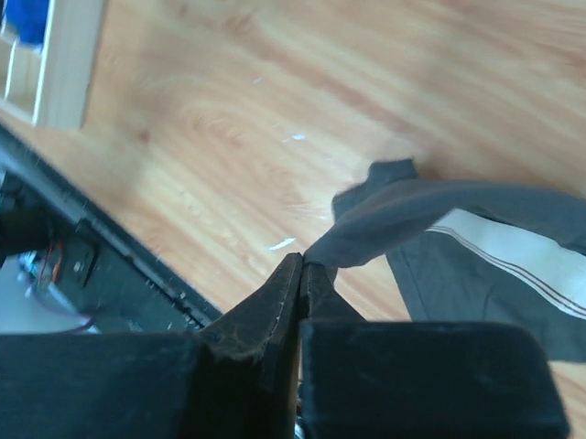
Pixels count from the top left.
In the comparison between pixel 258,295 and pixel 92,123, the closer to the camera is pixel 258,295.
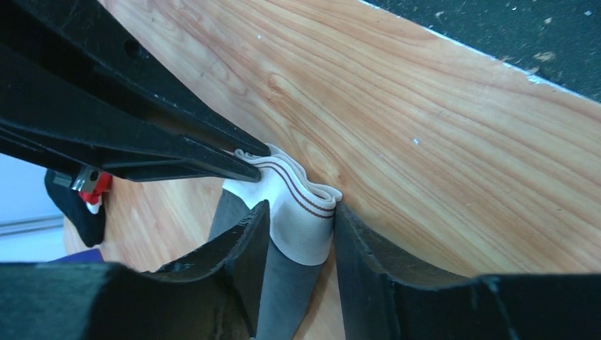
In the comparison between pixel 271,120 and pixel 210,24, the closer to the camera is pixel 271,120.
